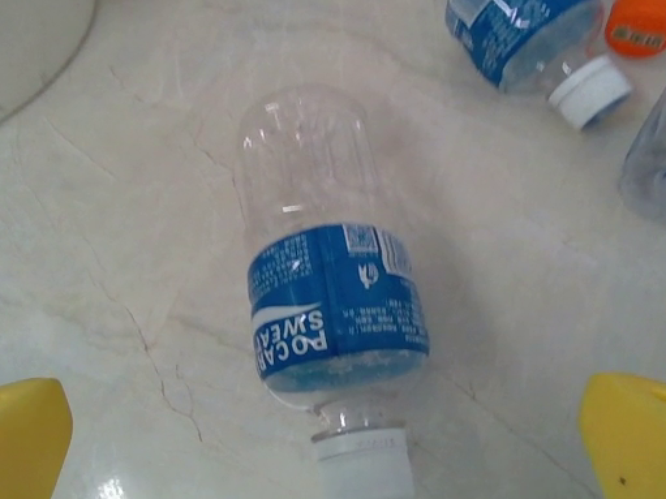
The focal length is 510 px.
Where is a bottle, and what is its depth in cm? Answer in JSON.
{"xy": [342, 344], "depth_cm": 16.0}
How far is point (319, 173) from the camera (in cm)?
27.1
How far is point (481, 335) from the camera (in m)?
0.214
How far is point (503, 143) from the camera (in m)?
0.258
